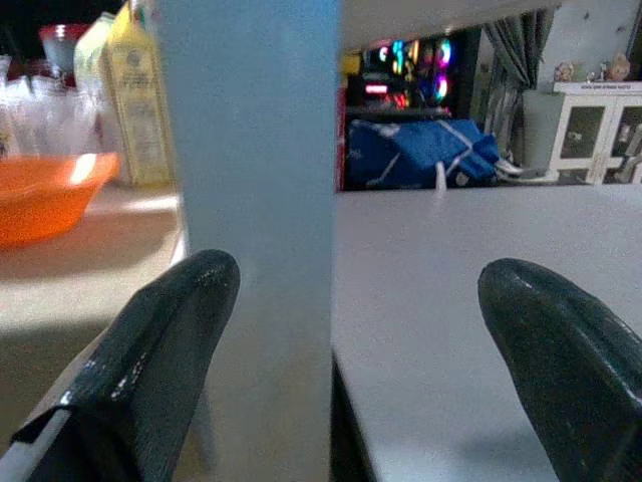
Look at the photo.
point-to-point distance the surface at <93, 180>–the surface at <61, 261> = 6.8 cm
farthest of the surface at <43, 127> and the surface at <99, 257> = The surface at <43, 127>
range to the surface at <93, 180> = 32.4 cm
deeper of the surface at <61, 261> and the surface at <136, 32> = The surface at <136, 32>
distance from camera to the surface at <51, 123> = 45.8 cm
